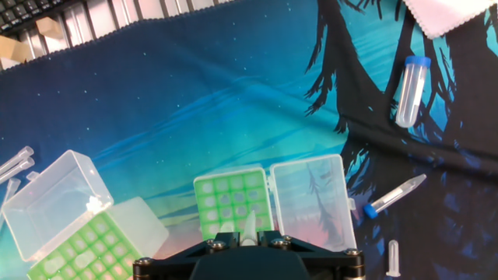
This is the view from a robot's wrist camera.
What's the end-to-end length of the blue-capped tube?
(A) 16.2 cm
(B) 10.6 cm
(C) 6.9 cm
(B) 10.6 cm

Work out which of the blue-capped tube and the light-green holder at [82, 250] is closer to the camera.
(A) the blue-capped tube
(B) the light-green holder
(B) the light-green holder

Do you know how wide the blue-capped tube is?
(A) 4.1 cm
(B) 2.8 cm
(B) 2.8 cm

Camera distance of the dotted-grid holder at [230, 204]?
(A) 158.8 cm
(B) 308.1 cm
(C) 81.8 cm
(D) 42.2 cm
(D) 42.2 cm

